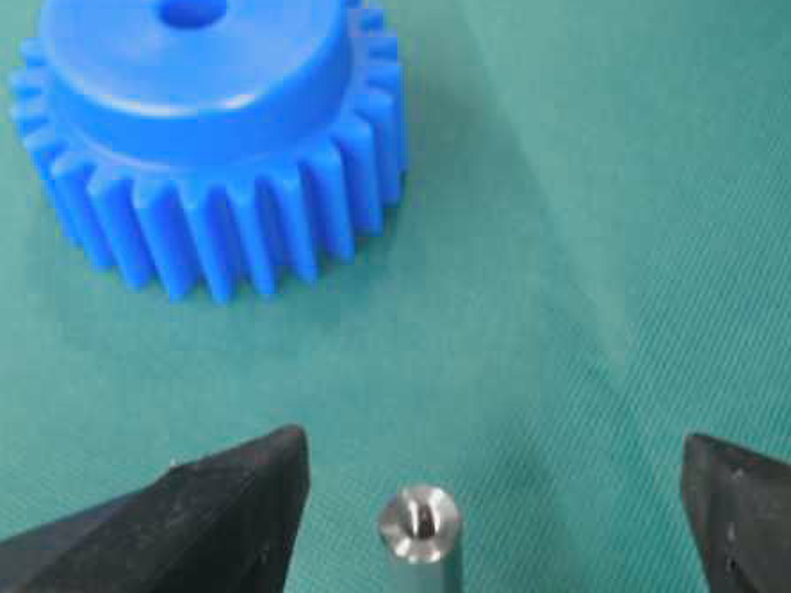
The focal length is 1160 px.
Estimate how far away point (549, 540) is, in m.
0.216
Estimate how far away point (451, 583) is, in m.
0.172
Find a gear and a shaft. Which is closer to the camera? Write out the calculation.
Gear: pixel (211, 132), depth ≈ 21.7 cm
Shaft: pixel (424, 577), depth ≈ 16.7 cm
Comparison: 16.7 < 21.7
Closer: shaft
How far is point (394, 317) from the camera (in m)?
0.243
